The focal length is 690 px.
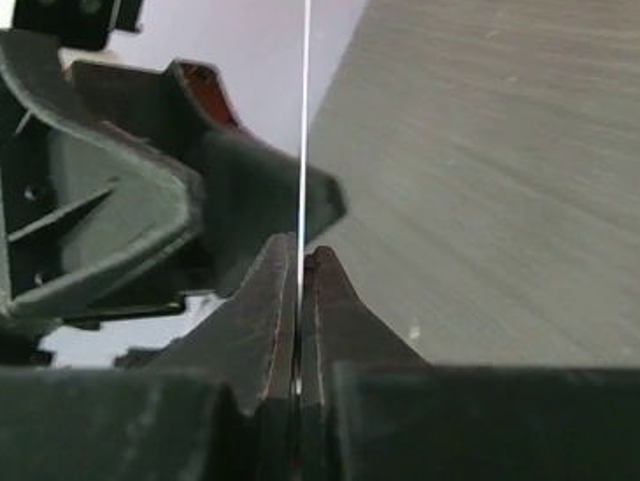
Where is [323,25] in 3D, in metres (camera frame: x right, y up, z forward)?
(0.004, 0.241, 0.752)

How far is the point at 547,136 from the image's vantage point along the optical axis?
42.0cm

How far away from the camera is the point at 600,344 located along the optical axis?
347 millimetres

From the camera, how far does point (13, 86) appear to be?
21.2 cm

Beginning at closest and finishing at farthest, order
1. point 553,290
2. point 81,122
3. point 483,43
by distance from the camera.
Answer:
1. point 81,122
2. point 553,290
3. point 483,43

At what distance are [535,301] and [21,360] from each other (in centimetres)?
27.3

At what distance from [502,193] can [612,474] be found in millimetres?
422

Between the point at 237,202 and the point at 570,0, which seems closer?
the point at 237,202

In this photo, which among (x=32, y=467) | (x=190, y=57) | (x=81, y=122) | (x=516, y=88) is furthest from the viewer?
(x=190, y=57)

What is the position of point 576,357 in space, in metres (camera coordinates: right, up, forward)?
(0.131, -0.059, 0.359)

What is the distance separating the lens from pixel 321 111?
2.378 ft

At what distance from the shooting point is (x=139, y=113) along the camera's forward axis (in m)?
0.263

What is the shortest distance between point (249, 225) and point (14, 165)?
0.255 feet

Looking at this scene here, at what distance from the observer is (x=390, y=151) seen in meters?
0.579

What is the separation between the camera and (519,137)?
0.442m

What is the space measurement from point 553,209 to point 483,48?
0.538ft

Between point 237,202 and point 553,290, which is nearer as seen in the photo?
point 237,202

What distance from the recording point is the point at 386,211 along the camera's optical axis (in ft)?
1.820

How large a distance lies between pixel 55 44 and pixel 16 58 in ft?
0.067

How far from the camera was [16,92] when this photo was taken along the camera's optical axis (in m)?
0.210

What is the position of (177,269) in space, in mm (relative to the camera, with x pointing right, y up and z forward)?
(-51, -10, 248)

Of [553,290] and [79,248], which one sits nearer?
[79,248]

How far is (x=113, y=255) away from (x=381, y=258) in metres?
0.372
